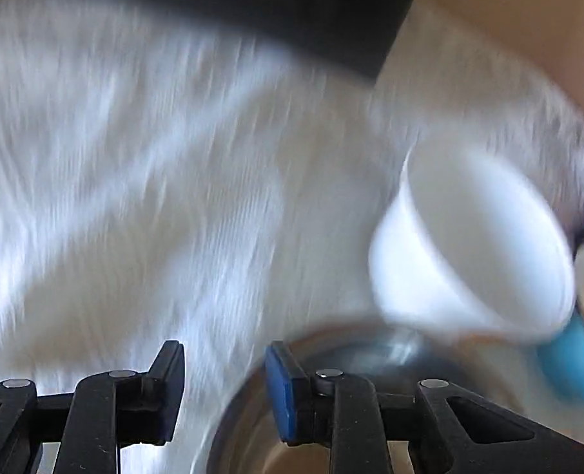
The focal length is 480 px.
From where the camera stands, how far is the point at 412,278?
263 millimetres

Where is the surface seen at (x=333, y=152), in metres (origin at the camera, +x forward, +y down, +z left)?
(0.317, -0.056, -0.028)

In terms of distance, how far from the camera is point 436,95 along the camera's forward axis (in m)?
0.390

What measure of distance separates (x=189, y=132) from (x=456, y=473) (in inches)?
9.19

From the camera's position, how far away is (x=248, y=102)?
286 millimetres

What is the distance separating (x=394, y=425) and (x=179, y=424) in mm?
132

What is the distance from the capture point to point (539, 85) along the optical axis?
427 millimetres

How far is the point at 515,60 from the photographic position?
1.388 feet

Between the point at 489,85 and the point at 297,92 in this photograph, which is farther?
the point at 489,85

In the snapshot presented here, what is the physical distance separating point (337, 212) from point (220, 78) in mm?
112

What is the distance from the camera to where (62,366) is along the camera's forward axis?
0.651 feet

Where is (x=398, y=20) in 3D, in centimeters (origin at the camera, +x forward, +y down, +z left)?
(28.4, -13.7, -7.2)

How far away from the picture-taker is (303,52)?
0.307m

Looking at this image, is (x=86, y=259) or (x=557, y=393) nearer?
(x=86, y=259)

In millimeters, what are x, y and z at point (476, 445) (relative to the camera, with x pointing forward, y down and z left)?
(71, 34, -32)

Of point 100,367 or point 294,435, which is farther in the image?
point 100,367

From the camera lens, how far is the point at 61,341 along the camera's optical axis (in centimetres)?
20.1

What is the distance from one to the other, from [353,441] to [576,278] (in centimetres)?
33.4

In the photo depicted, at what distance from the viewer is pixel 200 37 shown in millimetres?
312

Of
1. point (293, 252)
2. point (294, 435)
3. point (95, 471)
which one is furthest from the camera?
point (293, 252)

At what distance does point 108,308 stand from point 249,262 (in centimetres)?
7.4

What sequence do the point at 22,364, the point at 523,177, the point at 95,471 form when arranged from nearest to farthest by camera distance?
the point at 95,471
the point at 22,364
the point at 523,177

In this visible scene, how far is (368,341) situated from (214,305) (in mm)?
77
